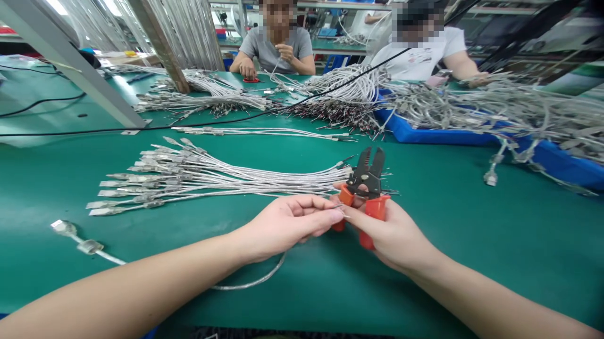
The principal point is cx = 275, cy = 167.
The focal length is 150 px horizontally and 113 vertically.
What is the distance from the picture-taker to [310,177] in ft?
1.013

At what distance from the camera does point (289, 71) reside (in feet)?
3.104

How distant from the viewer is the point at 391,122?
1.551 feet

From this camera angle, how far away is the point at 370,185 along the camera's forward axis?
17.5cm

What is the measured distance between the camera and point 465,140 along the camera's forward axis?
389 mm

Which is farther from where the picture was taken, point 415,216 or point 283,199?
point 415,216

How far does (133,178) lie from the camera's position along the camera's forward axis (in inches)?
11.40

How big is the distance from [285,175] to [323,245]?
0.172 meters

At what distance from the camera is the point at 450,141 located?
0.394m

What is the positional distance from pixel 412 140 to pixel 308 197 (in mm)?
443

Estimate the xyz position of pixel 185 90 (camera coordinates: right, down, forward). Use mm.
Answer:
(-383, -434, 624)

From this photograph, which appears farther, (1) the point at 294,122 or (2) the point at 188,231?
(1) the point at 294,122

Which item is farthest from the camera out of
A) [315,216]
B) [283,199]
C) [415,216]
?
[415,216]

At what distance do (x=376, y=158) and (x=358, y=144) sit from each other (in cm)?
29.1

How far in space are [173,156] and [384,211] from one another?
0.408m

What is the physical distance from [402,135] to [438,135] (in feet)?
0.252

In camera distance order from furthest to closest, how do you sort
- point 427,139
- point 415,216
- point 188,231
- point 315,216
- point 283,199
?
1. point 427,139
2. point 415,216
3. point 188,231
4. point 283,199
5. point 315,216

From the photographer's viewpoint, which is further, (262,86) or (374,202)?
(262,86)

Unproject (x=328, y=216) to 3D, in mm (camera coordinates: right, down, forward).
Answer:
(57, 73, 159)

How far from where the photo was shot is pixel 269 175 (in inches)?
12.38

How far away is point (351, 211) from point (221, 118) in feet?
1.682

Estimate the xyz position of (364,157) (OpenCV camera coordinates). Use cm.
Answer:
(10.9, -1.6, 18.1)

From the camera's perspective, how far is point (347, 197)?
0.199 meters
